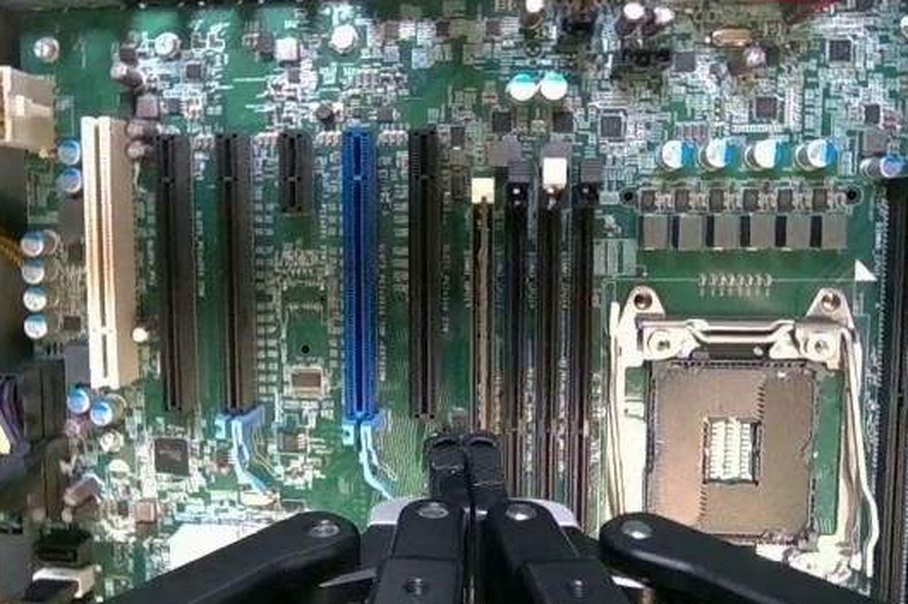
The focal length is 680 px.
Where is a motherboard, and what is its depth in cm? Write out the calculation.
Pixel: (349, 229)
Opposite edges: (26, 250), (890, 242)
Span in pixels = sqrt((890 - 26)^2 + (250 - 242)^2) = 864 px
Physical span: about 27.2 cm
Distance from the camera = focal length * physical span / span in pixels = 680 * 27.2 / 864 = 21.4 cm
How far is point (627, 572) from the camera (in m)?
0.098
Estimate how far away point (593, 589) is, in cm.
8.4
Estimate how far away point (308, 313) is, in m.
0.222
